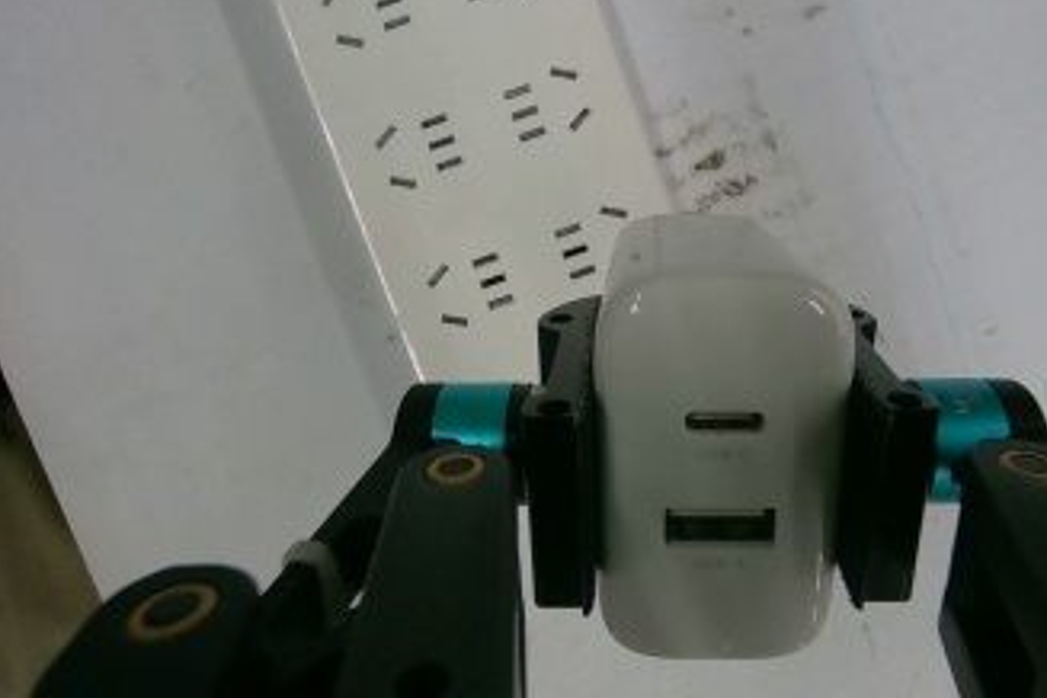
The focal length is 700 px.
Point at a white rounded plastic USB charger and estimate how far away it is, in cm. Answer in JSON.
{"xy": [722, 459], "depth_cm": 8.3}
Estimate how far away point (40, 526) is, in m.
0.295
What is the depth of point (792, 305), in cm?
7.9
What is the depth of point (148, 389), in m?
0.225
